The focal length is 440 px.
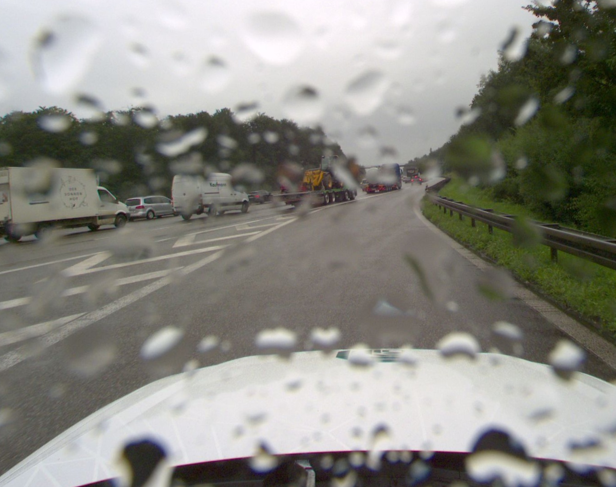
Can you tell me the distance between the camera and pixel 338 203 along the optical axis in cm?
3117

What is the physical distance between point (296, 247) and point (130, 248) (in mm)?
4794

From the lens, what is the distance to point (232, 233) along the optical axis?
1564cm

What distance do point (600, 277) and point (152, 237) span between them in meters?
14.0

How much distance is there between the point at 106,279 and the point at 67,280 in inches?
27.8

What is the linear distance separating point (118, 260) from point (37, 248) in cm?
1270

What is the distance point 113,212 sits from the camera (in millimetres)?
24734

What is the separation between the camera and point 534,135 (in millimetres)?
17033

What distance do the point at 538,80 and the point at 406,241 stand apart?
31.3 ft

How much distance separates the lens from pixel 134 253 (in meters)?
12.0

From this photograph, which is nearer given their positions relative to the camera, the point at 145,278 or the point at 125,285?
the point at 125,285

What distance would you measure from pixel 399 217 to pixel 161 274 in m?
12.3

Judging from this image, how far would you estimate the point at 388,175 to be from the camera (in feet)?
167

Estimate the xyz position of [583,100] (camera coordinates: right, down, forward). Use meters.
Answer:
(10.22, -5.16, 14.65)

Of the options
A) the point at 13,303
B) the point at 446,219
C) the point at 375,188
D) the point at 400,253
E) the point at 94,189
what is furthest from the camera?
the point at 375,188

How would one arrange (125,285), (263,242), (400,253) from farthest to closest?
(263,242)
(400,253)
(125,285)

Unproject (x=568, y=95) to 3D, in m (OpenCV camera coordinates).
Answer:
(10.23, -5.65, 15.57)

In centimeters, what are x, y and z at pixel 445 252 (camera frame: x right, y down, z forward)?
(295, 19, 917)

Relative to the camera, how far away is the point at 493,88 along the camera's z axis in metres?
44.3

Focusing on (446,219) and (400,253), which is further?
(446,219)

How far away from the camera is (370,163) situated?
2015 inches

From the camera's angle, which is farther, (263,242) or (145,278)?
(263,242)

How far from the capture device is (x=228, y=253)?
10629mm
